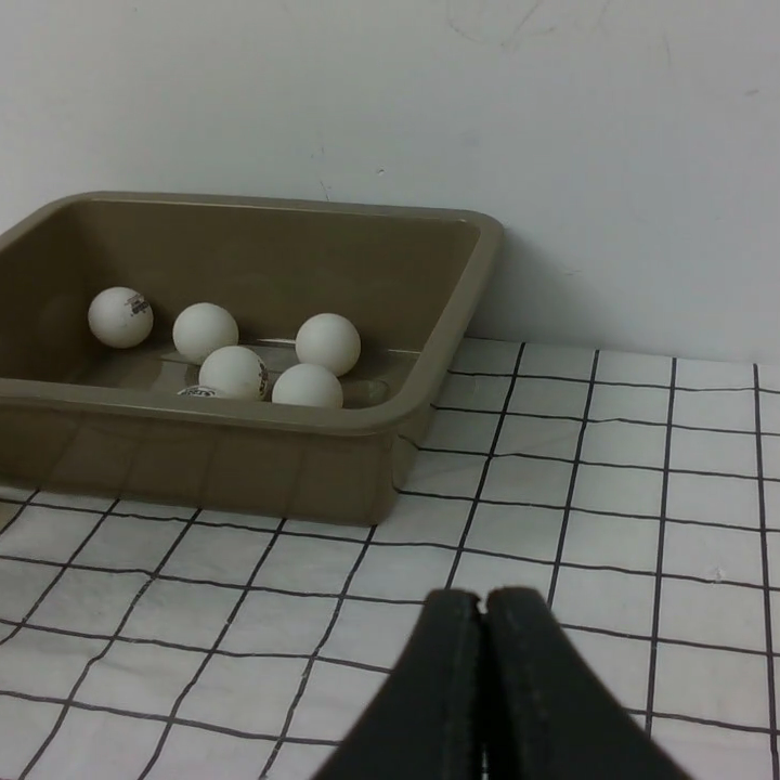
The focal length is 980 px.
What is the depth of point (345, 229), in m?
0.603
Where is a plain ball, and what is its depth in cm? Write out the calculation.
Position in the image: (326, 339)
Endpoints: (299, 331), (360, 353)
Size in the image = √((360 − 299)² + (353 − 331)²) = 65 px
Real size ≈ 4.0 cm
Distance = focal length × real size / size in the image = 980 × 4.0 / 65 = 60.3 cm
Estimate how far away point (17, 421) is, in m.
0.488
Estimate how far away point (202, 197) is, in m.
0.625
